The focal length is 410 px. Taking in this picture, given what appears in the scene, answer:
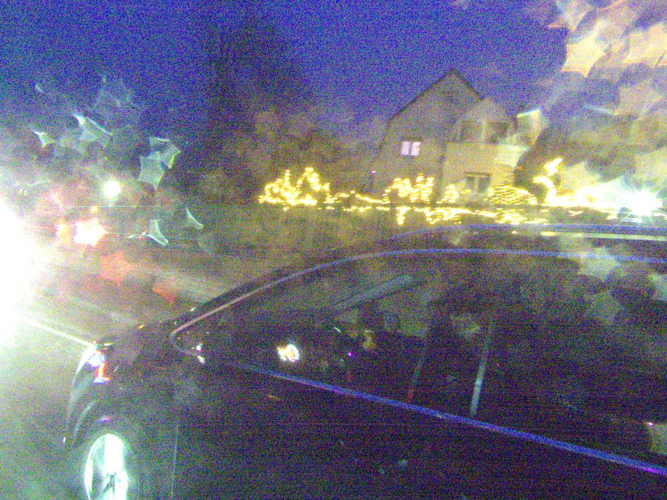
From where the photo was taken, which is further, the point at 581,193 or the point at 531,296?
the point at 581,193

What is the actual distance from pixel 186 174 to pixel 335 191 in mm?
18493

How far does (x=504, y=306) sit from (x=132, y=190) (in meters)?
54.2

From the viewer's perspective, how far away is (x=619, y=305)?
1197mm

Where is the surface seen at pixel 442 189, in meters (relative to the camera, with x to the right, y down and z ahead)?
(5.76, -3.08, 22.32)

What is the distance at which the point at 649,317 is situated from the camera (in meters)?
1.22

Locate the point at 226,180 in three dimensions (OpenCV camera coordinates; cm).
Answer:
(-907, -566, 3434)

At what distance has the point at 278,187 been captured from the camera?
1874 centimetres

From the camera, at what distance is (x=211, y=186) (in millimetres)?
34558

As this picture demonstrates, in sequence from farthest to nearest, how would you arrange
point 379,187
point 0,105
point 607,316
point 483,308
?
point 379,187 → point 0,105 → point 483,308 → point 607,316

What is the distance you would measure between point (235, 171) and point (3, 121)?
89.8ft

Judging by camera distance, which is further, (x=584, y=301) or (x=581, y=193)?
(x=581, y=193)

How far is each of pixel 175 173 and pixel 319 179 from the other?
2485 cm

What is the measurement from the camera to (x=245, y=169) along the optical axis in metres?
30.9

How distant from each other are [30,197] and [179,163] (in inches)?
1992

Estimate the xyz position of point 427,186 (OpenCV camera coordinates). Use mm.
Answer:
(3968, -2609, 17759)

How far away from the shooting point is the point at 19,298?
8124mm

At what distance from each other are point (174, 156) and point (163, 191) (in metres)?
14.1

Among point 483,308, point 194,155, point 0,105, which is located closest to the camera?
point 483,308

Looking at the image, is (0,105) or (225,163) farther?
(225,163)

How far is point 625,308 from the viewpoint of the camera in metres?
1.22

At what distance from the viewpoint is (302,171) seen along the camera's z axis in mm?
18515

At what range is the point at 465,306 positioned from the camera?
1.60 metres
